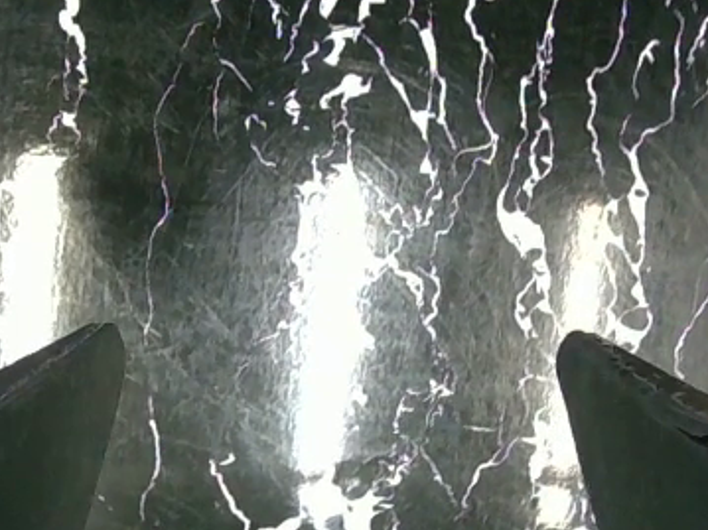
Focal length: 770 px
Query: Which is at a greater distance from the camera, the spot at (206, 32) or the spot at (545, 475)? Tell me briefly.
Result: That would be the spot at (545, 475).
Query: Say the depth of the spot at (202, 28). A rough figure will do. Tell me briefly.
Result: 30 cm or so.
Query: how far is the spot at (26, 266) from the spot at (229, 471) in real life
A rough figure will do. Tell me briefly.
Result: It's about 12 cm.
